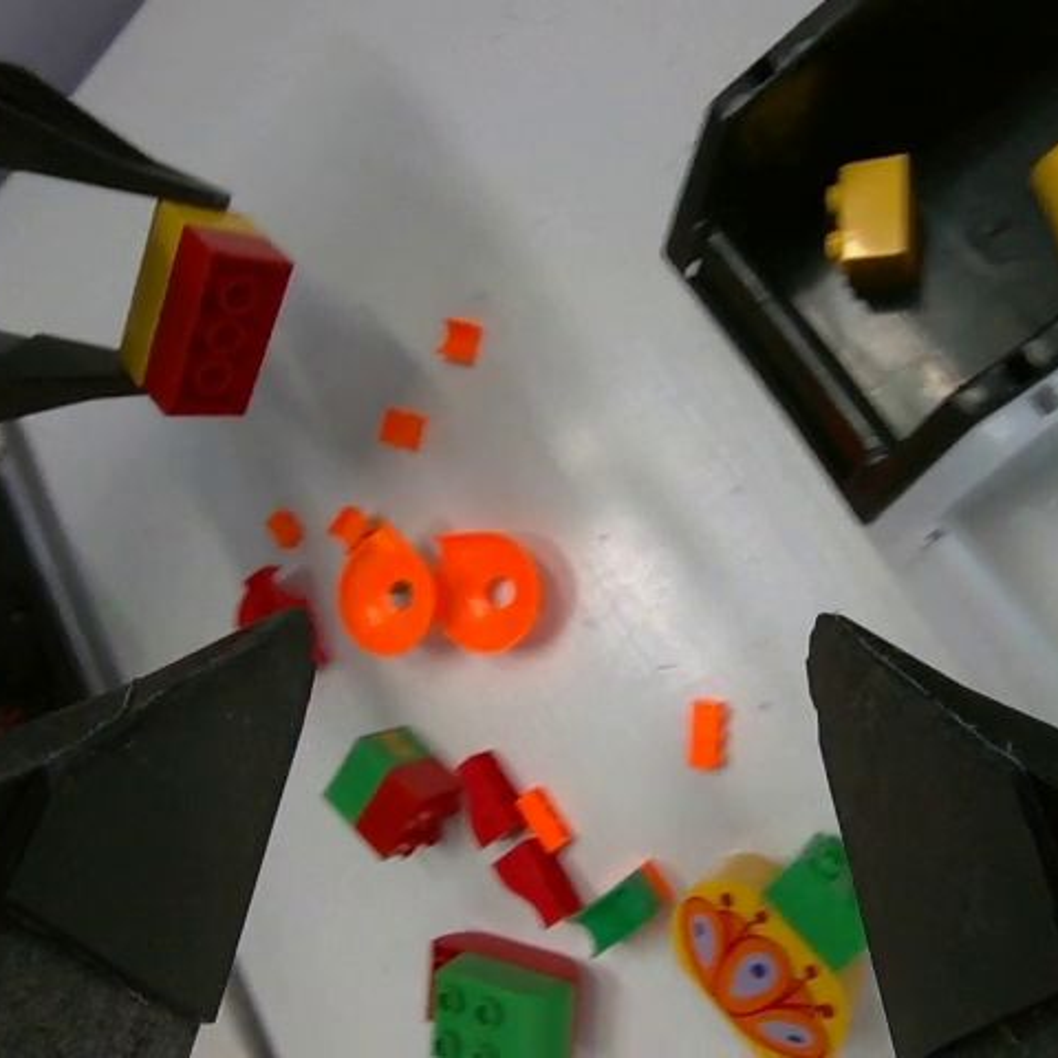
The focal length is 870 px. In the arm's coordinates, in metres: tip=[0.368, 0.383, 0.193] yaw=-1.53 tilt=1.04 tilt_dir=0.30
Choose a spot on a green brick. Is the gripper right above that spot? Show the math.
Green brick: pixel (499, 1008)
Going straight down, the gripper lands at: (778, 628)
Error right in the image ≈ -0.095 m
Error up in the image ≈ -0.134 m
Image right, in the arm's axes = (cos(yaw), sin(yaw)) = (cos(-1.53), sin(-1.53)) = (0.041, -0.999)
Image up, in the arm's axes = (-sin(yaw), cos(yaw)) = (0.999, 0.041)
Move = error right × image right + error up × image up = -0.095 × (0.041, -0.999) + (-0.134) × (0.999, 0.041) = (-0.138, 0.089) m
New position = tip + move = (0.368, 0.383) + (-0.138, 0.089) = (0.230, 0.472) m
Length of the move = √((-0.138)² + 0.089²) = 0.164 m
Lined up (within 0.02 m)? 0.164 ≥ 0.02, so no
